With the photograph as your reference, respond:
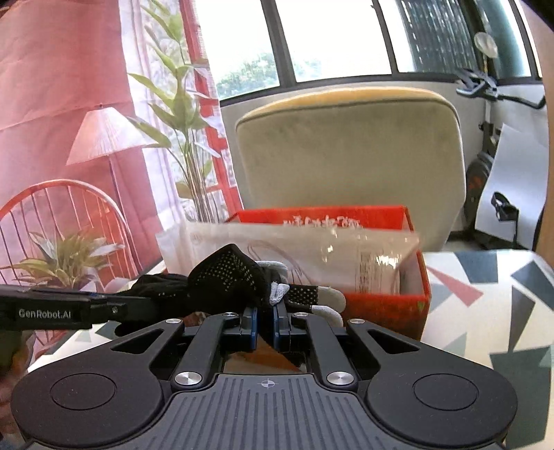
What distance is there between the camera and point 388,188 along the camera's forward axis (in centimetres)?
40.0

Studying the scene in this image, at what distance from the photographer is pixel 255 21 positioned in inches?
52.76

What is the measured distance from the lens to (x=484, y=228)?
83.3 cm

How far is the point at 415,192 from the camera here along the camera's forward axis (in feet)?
1.285

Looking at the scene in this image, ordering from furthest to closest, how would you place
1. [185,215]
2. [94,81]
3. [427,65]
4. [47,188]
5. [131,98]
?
[427,65] > [185,215] > [131,98] > [94,81] > [47,188]

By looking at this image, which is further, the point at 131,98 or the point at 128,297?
the point at 131,98

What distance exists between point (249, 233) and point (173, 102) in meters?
0.636

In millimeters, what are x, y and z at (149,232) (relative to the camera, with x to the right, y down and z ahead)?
(-311, -26, 649)

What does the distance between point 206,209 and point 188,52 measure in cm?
56.8

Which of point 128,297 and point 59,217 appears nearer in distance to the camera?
point 128,297

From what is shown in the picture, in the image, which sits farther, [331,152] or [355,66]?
[355,66]

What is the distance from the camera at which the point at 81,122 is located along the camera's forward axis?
42.9cm

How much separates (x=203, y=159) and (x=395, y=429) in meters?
0.863

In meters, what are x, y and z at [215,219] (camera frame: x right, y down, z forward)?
(-0.168, -0.078, 0.879)

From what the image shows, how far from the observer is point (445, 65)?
1111 millimetres

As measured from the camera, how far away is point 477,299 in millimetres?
295

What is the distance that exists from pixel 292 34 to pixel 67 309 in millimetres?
1910

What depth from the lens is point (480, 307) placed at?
279mm

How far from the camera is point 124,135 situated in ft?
1.780

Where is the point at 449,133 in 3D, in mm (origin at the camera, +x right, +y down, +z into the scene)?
(292, -172, 304)

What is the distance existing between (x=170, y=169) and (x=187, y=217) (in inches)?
6.13

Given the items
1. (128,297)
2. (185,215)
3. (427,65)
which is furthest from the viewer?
(427,65)

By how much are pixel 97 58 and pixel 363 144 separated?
2.125 feet
